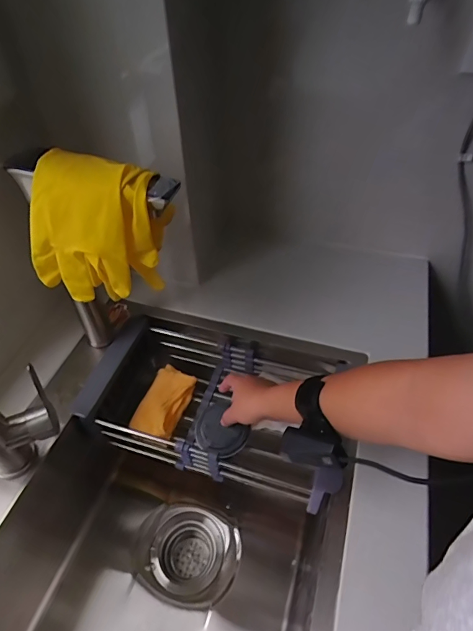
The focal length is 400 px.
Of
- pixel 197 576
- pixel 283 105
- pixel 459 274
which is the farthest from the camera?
pixel 283 105

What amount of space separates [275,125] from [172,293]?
537 mm

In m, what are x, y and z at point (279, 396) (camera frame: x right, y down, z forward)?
(0.052, 0.098, 0.487)

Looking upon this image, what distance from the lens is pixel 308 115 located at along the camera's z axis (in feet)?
3.45

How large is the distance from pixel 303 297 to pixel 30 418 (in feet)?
2.16

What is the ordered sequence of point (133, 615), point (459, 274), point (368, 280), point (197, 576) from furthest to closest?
point (368, 280), point (459, 274), point (197, 576), point (133, 615)

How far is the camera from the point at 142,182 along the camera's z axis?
39.5cm

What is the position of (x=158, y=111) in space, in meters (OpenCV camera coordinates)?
(-0.121, -0.317, 0.629)

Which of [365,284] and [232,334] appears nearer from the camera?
[232,334]

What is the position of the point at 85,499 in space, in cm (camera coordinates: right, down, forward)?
(-29.4, 35.7, 78.7)

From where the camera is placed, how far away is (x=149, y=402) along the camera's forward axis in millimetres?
630

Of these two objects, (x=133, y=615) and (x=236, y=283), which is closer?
(x=133, y=615)

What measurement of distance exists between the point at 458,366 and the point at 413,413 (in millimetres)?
55

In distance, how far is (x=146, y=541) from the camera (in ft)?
1.98

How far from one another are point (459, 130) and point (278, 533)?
915mm

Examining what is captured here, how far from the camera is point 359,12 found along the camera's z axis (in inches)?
23.27

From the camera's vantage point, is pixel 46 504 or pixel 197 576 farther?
pixel 46 504

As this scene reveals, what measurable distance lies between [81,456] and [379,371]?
636 millimetres

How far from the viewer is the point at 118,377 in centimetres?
62.2

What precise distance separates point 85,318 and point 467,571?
0.54 metres

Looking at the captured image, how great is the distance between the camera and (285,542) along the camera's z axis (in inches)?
28.07

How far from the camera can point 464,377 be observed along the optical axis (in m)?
0.31

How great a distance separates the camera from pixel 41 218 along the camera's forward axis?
42.1 centimetres
